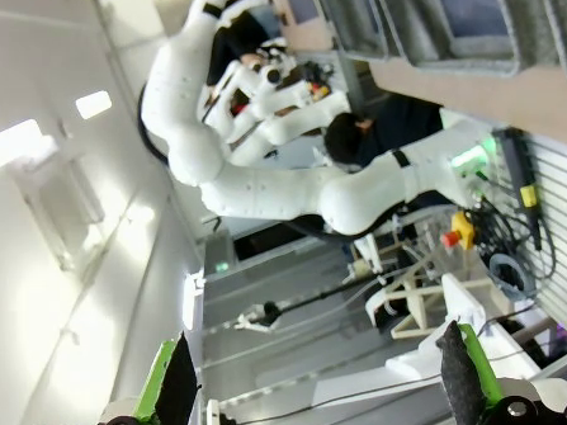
- which nearer the surface at (105,26) vs the surface at (379,386): The surface at (379,386)
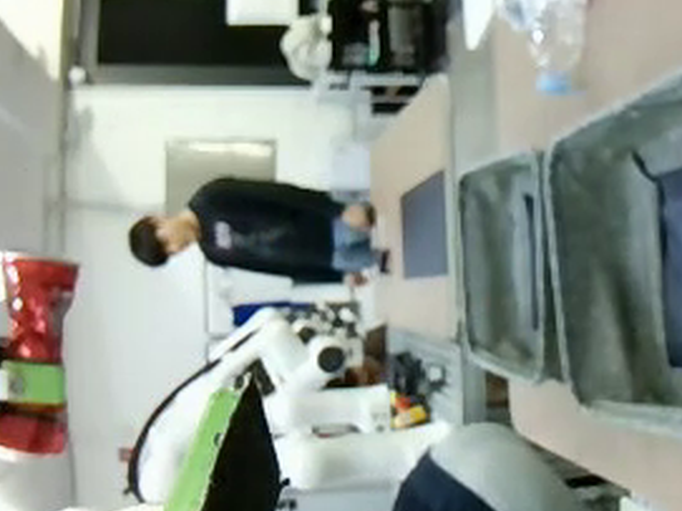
- which nearer the surface at (476,169) vs the surface at (341,409): The surface at (476,169)
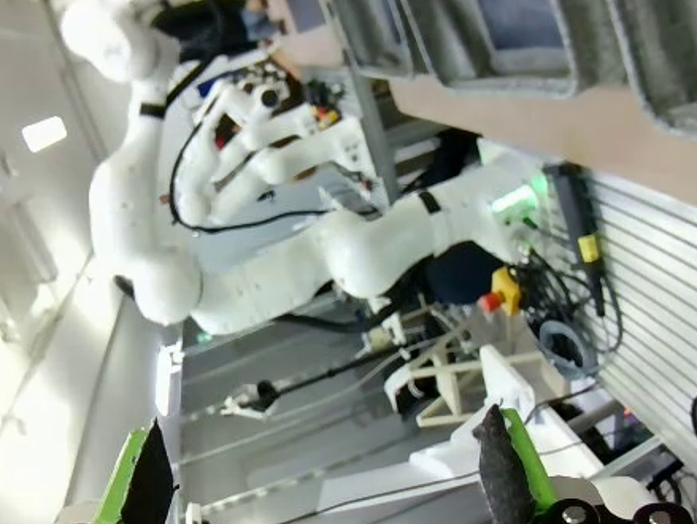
- which nearer the surface at (562,442) vs the surface at (340,89): The surface at (562,442)
